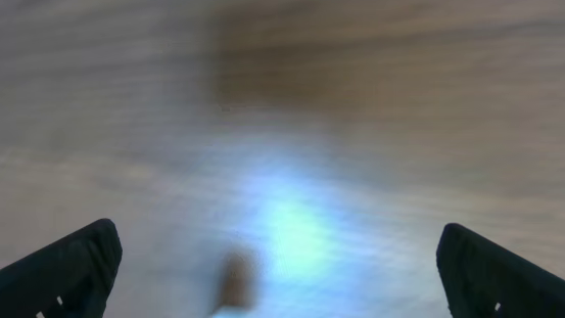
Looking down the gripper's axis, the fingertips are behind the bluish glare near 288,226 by 0.104 meters.
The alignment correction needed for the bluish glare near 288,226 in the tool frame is 0.006 meters to the right and 0.092 meters down.
